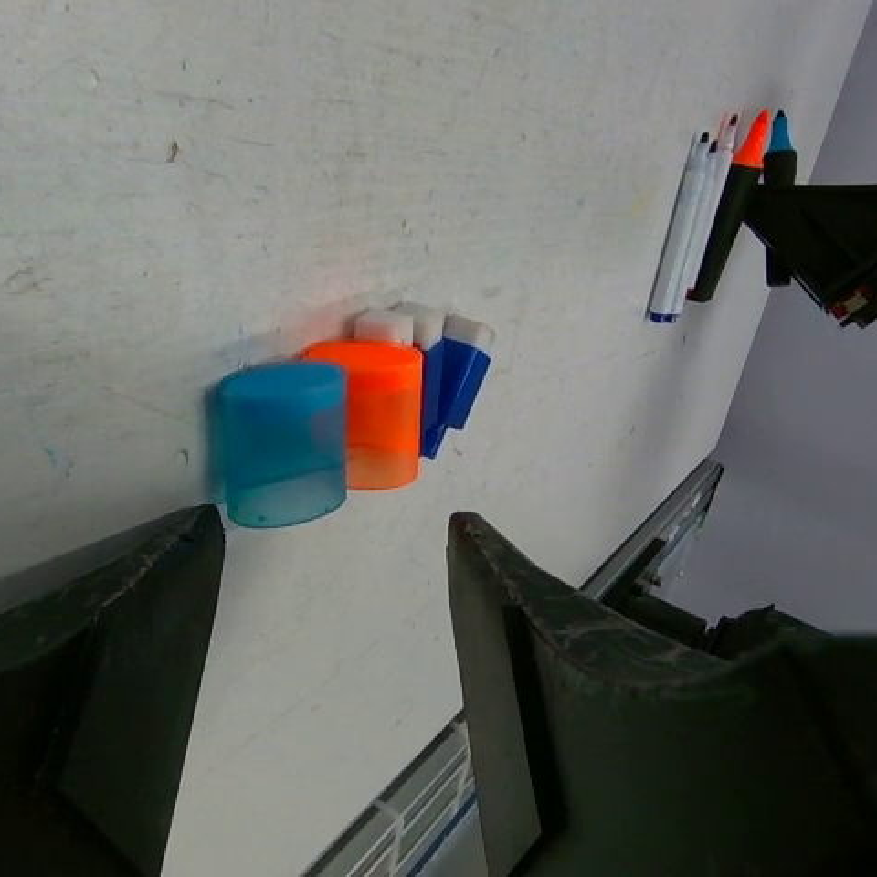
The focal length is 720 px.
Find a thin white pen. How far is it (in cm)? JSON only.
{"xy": [684, 218], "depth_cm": 33.1}
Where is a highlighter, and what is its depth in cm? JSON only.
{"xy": [744, 172], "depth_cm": 36.2}
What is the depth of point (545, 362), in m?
0.271
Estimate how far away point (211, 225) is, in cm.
12.6
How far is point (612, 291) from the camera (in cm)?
30.4
